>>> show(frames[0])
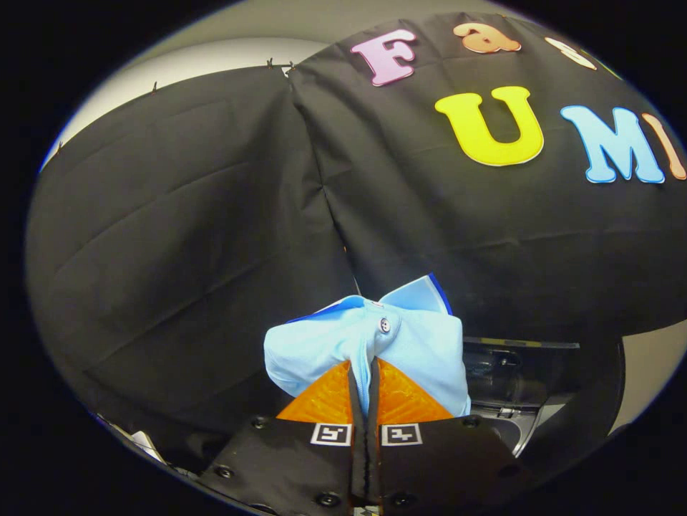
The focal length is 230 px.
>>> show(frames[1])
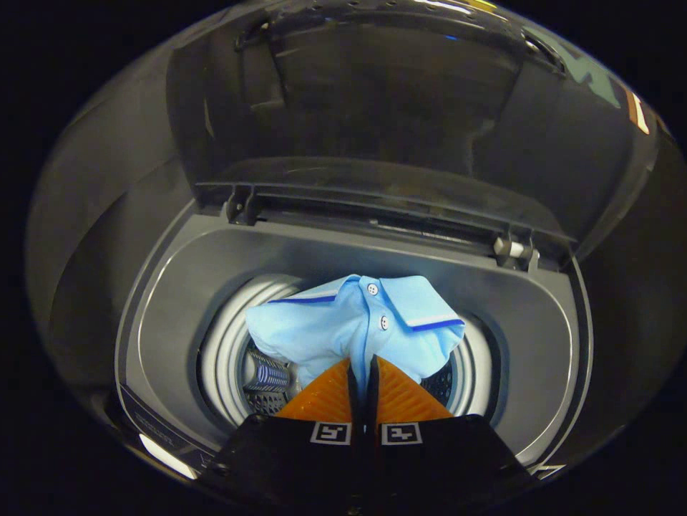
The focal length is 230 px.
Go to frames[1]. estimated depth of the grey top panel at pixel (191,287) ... 0.185 m.
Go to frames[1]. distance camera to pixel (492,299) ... 0.173 m.
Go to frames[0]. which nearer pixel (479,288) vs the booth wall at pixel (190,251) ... The booth wall at pixel (190,251).
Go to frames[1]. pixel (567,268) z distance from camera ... 0.138 m.
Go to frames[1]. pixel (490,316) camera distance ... 0.184 m.
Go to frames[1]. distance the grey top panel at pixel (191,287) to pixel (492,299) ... 0.274 m.
